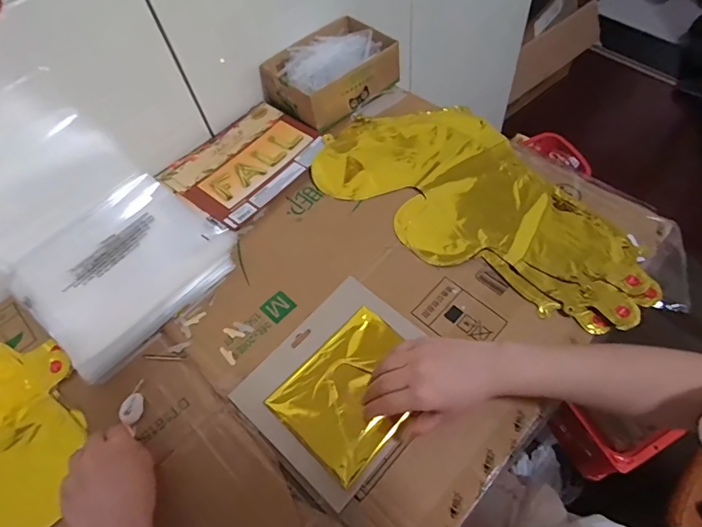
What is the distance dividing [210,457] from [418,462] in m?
0.21

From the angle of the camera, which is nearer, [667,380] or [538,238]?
[667,380]

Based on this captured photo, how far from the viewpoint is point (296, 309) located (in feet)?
1.74

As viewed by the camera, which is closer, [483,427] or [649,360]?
[649,360]

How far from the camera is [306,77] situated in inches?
26.98

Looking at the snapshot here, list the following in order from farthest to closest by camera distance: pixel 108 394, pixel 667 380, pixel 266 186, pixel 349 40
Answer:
pixel 349 40, pixel 266 186, pixel 108 394, pixel 667 380

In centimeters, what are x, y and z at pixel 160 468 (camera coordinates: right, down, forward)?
(-18.7, 20.2, 44.3)

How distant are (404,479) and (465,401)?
0.341 ft

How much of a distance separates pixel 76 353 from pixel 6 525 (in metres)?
0.17

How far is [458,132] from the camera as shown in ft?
2.18

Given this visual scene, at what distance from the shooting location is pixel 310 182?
634 mm

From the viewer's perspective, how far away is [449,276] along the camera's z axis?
20.90 inches

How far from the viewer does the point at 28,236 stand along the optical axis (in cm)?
63.0

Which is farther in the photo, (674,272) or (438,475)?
(674,272)

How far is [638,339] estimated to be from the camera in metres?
0.71

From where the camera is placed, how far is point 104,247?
1.929 ft

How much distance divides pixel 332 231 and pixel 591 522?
48.1 cm

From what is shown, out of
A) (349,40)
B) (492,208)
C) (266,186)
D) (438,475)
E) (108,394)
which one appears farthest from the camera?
(349,40)

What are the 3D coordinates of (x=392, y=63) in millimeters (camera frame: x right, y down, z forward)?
(68, -326, 715)

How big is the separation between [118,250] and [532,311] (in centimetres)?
52.1

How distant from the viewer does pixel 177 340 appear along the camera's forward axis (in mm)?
526

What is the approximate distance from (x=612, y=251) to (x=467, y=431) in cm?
29.4

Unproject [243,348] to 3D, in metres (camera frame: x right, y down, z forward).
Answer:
(-0.123, 0.097, 0.511)
